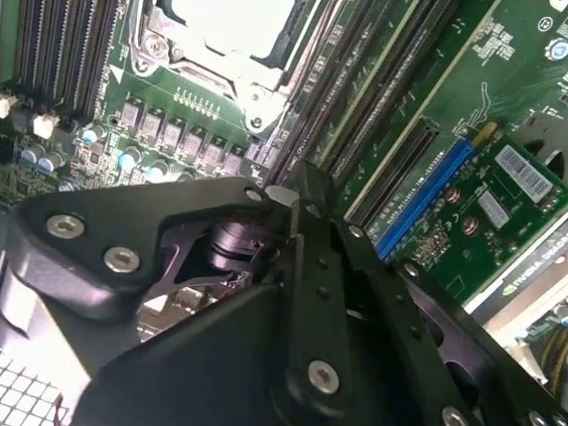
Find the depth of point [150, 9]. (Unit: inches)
Point [150, 9] is at a depth of 6.1 inches.
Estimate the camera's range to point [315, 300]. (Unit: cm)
Looking through the camera, point [315, 300] is about 8.4 centimetres away.
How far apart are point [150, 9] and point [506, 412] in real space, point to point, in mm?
The distance from point [150, 9] to point [506, 412] is 175 millimetres.
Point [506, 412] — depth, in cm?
Point [506, 412] is at a depth of 8.5 centimetres.
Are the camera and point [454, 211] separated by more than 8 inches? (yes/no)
no
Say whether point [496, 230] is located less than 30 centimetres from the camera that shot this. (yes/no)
yes
